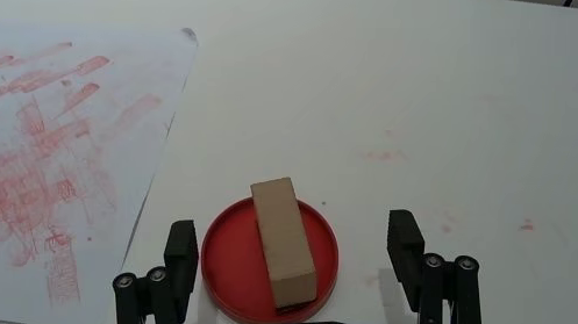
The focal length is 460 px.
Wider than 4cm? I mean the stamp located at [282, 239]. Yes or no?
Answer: no
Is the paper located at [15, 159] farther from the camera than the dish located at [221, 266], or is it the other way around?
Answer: the paper
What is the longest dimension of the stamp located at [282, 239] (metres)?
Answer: 0.055m
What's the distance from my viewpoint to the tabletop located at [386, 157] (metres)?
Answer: 0.268m
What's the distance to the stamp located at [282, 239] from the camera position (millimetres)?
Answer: 193mm
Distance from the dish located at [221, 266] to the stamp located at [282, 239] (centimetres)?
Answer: 3.6cm
